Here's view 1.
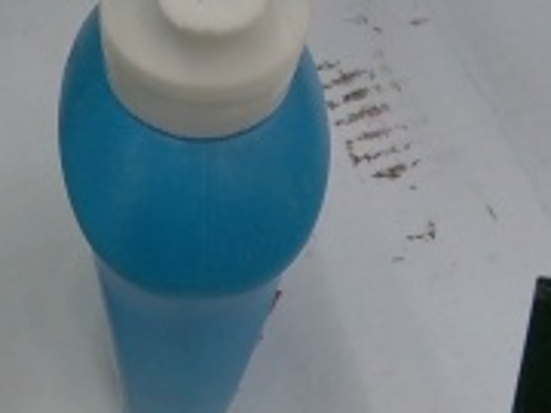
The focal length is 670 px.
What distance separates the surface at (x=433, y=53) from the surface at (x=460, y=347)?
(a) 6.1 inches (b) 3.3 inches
a
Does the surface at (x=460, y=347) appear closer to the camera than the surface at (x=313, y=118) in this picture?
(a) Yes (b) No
b
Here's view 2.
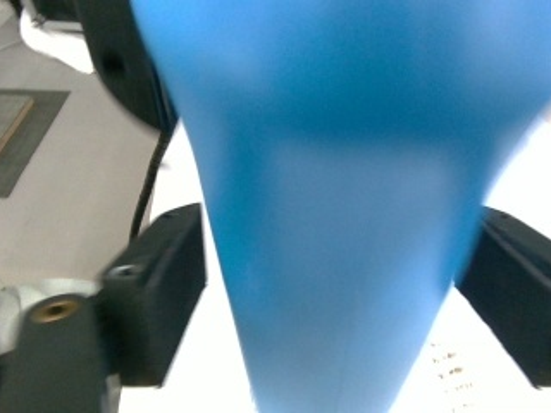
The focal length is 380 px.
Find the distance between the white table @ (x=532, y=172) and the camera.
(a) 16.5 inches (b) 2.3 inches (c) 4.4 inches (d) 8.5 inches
a
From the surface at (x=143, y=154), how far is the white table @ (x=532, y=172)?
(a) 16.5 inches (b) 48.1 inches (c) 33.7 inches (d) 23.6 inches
b
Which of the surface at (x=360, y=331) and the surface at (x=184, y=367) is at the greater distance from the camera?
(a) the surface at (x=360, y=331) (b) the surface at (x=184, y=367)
b
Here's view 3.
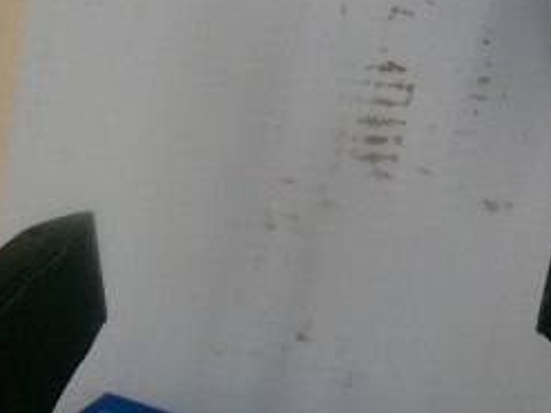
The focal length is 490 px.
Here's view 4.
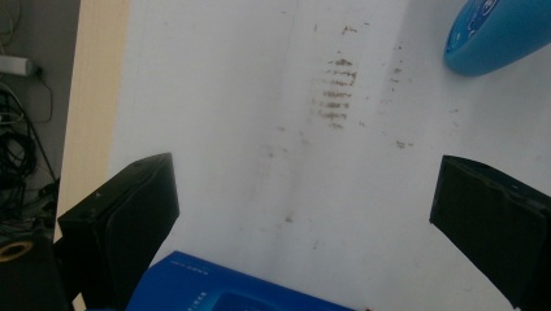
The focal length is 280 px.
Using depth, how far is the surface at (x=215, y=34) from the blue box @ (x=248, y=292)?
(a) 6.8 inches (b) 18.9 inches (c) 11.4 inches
c
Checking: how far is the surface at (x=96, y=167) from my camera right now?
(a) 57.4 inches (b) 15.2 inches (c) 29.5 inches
b
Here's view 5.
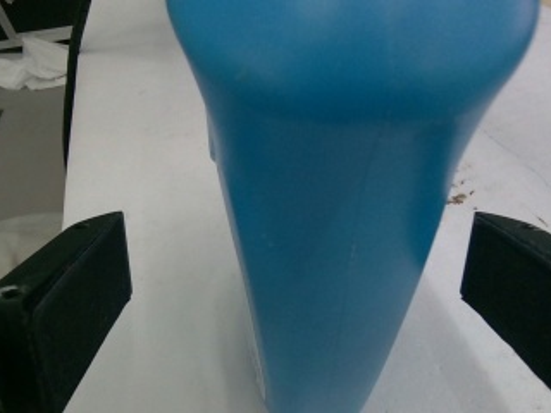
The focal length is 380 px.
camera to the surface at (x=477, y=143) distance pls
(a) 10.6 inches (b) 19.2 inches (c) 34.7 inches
a
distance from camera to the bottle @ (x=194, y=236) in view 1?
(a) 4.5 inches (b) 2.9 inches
a
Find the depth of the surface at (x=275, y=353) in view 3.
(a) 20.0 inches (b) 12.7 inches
b
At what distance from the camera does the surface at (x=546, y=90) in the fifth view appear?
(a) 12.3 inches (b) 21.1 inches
a
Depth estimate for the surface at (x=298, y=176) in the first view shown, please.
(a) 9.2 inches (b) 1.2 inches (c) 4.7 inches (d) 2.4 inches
c
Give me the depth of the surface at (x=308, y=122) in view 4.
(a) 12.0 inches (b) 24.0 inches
a
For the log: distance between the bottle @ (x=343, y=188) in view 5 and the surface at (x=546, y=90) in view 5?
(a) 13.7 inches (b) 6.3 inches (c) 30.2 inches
a
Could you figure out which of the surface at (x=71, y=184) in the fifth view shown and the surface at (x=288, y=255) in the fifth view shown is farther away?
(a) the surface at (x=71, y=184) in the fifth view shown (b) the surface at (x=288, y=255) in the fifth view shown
a
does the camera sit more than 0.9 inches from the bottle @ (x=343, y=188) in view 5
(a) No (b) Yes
b
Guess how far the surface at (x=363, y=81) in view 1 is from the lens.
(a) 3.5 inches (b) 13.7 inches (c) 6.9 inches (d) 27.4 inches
b
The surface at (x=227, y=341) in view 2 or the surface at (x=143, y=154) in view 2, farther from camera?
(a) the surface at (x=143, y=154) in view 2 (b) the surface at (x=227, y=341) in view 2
a
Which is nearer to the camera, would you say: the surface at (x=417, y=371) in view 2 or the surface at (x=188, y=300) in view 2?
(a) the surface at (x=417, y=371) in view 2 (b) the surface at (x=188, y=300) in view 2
b
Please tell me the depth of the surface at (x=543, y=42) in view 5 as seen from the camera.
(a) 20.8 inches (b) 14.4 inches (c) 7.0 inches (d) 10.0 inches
b
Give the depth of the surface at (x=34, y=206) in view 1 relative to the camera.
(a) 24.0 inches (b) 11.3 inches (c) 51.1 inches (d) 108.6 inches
b
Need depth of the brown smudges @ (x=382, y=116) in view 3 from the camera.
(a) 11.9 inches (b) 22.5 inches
a
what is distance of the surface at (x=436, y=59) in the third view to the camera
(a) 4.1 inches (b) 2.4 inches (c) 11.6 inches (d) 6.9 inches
c
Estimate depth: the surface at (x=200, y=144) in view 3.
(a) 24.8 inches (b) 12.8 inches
b
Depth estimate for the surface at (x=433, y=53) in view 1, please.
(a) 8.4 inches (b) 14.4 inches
b
